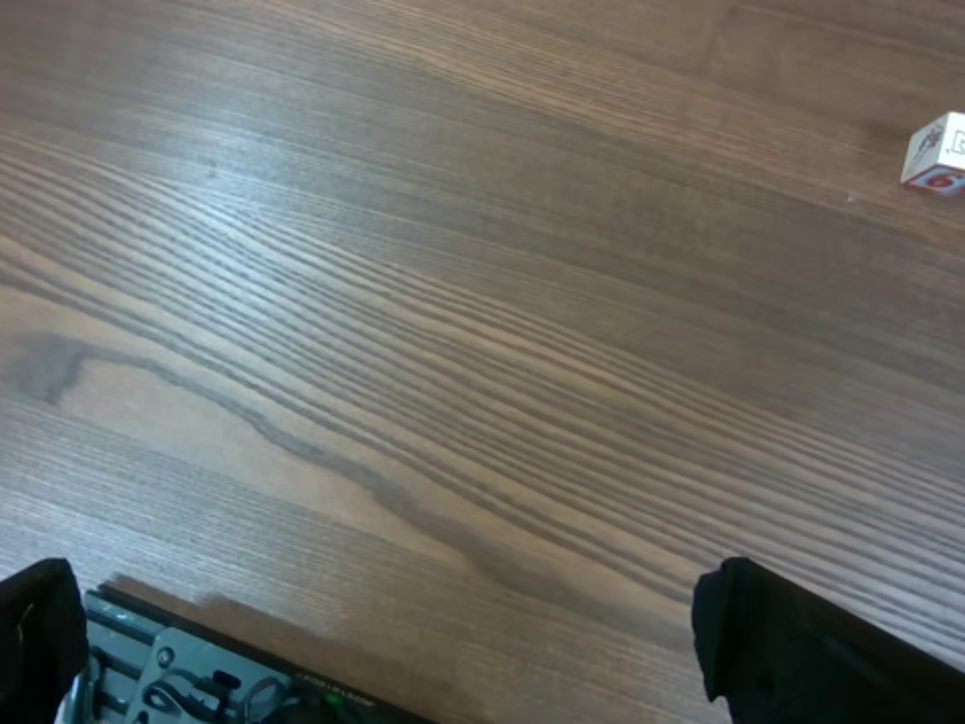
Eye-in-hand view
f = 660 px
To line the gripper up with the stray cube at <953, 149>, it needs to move 29.5 cm right.
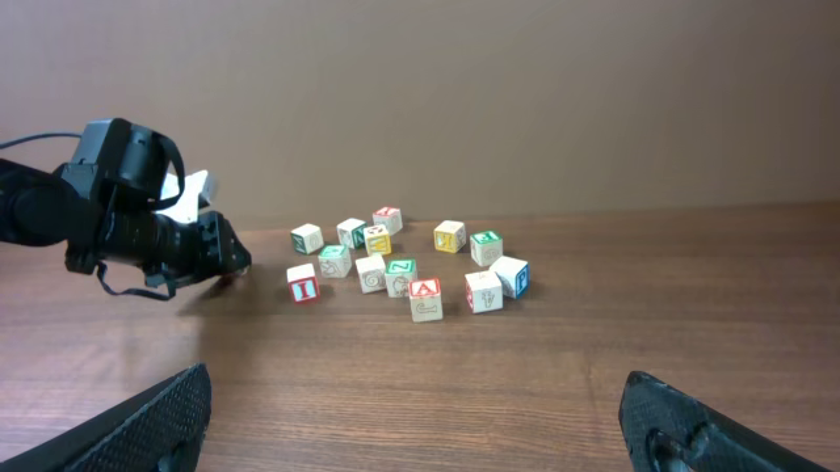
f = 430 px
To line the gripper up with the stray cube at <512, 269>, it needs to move 9.7 cm right.
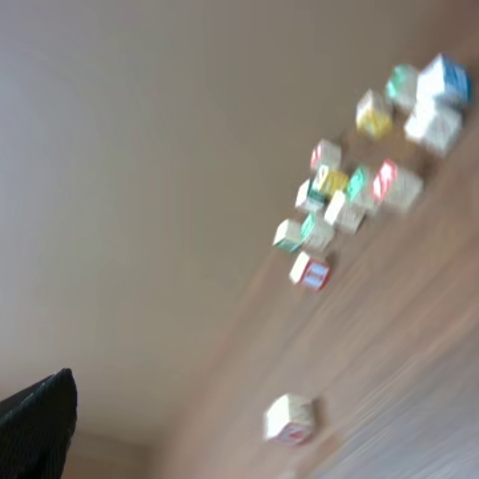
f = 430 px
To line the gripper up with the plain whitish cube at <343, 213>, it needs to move 6.0 cm right.
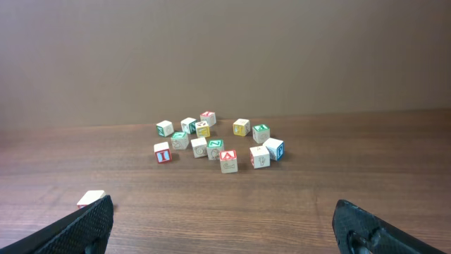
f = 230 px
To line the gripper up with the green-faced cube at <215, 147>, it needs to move 1.8 cm left.
